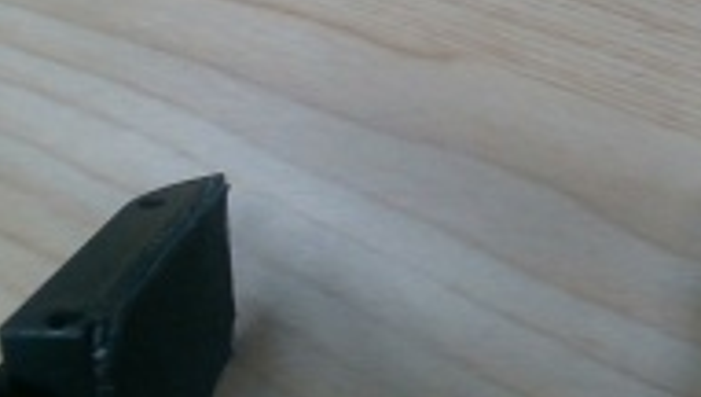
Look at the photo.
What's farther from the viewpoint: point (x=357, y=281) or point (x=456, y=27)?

Point (x=456, y=27).

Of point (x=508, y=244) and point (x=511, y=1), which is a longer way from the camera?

Point (x=511, y=1).

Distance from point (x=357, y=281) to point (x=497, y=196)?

24 millimeters.

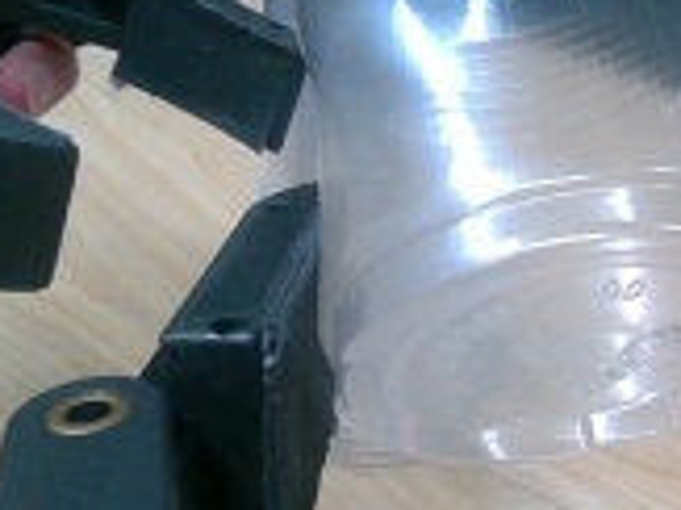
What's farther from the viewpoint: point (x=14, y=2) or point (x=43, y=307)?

Point (x=43, y=307).

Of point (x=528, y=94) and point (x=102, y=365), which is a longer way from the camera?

Point (x=102, y=365).

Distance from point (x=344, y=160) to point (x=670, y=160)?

29 millimeters.

